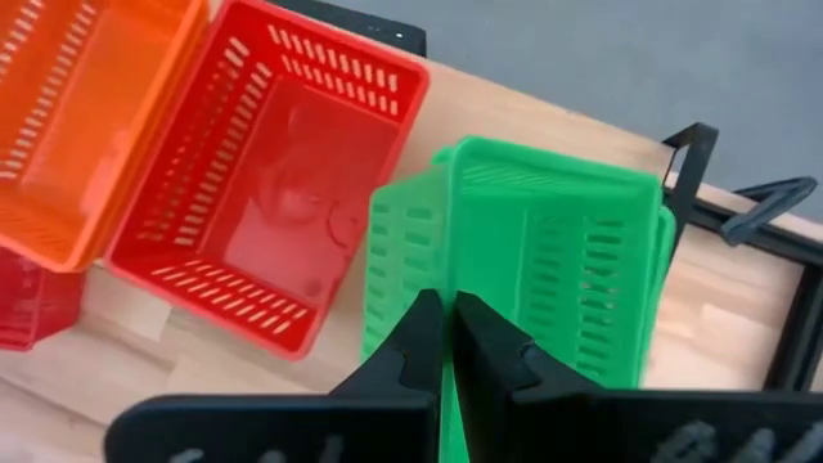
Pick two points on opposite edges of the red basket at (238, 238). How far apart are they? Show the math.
Real size ≈ 16.6 cm
Edge pixels: (203, 315), (334, 29)
Size in pixels = sqrt((334 - 203)^2 + (315 - 29)^2) = 315 px
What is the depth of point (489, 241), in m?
0.206
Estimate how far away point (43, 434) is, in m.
0.408
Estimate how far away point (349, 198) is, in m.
0.278
